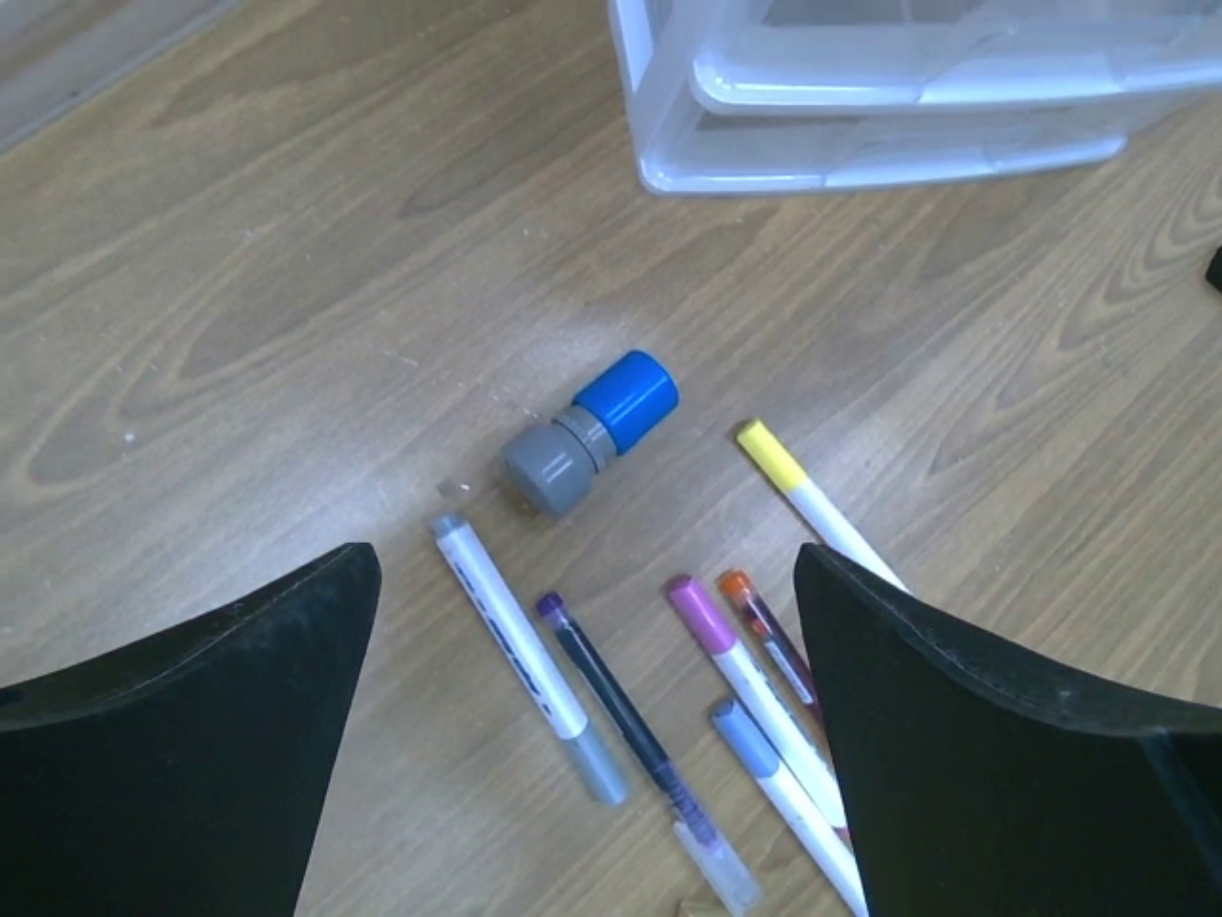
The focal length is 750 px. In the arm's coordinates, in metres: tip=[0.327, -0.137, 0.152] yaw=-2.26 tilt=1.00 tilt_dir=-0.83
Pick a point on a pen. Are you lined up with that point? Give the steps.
Pen: at (461, 545)
Spot straight below the gripper: (521, 558)
Offset right in the picture ≈ -0.022 m
Offset up in the picture ≈ 0.004 m
Picture right, in the arm's axes = (cos(yaw), sin(yaw)) = (cos(-2.26), sin(-2.26)) = (-0.636, -0.772)
Picture up, in the arm's axes = (-sin(yaw), cos(yaw)) = (0.772, -0.636)
Move = offset right · picture right + offset up · picture up = -0.022 · (-0.636, -0.772) + 0.004 · (0.772, -0.636) = (0.017, 0.014) m
Target = tip + move = (0.327, -0.137) + (0.017, 0.014) = (0.344, -0.123) m
Length of the move = √(0.017² + 0.014²) = 0.022 m
Lined up (within 0.02 m)? 0.022 ≥ 0.02, so no
